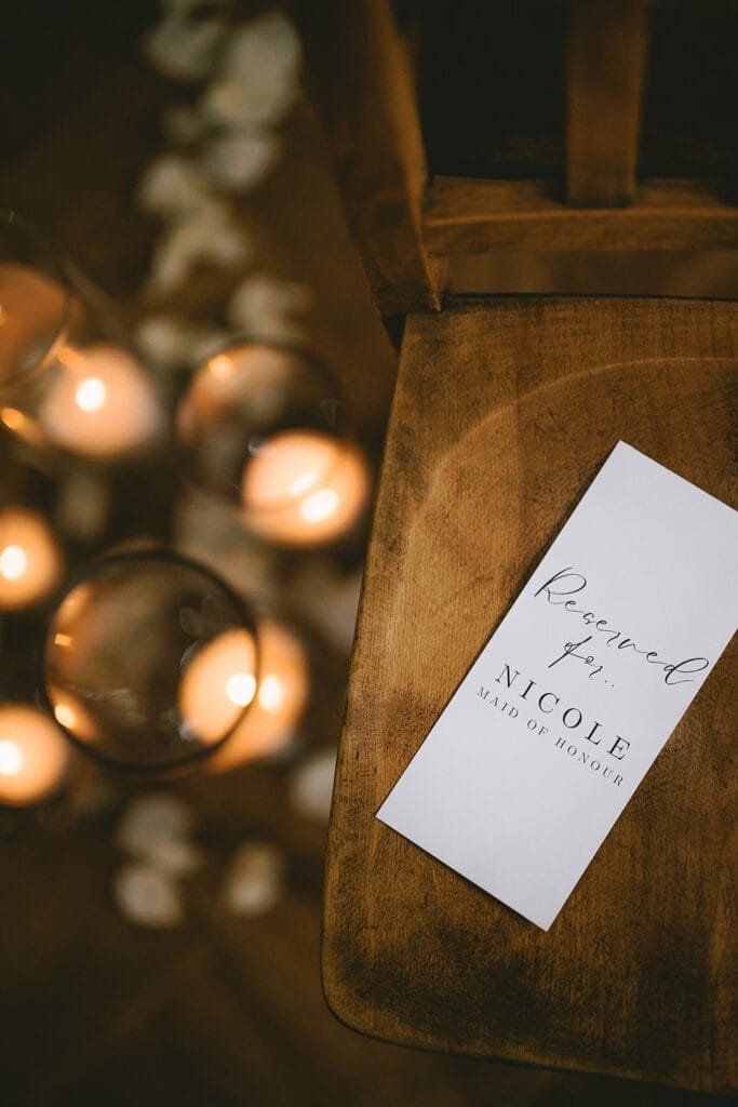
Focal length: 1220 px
1. From where the camera is, is point column 536, row 936 the more distant one compared to the scattered petal near column 257, row 75?
(1) Yes (2) No
(2) No
2. Between point column 715, row 408 and the round glass votive near column 149, row 661, which is at greater depth?
(1) the round glass votive near column 149, row 661 (2) point column 715, row 408
(1) the round glass votive near column 149, row 661
3. Camera-to-point column 511, row 576 range?
(1) 18.1 centimetres (2) 34.3 centimetres
(2) 34.3 centimetres
4. I'd like the distance from the camera to the lit tealight candle near column 270, row 701.
(1) 49.8 centimetres (2) 22.8 centimetres (3) 108.9 centimetres (4) 238.2 centimetres
(1) 49.8 centimetres
5. From this vantage point, how far off is point column 387, row 532?
(1) 22.6 centimetres (2) 34.5 centimetres
(2) 34.5 centimetres
6. Between the lit tealight candle near column 270, row 701 and the scattered petal near column 257, row 75, what's the distance?
(1) 67.7 centimetres (2) 44.4 centimetres (3) 19.2 centimetres (4) 29.2 centimetres
(4) 29.2 centimetres
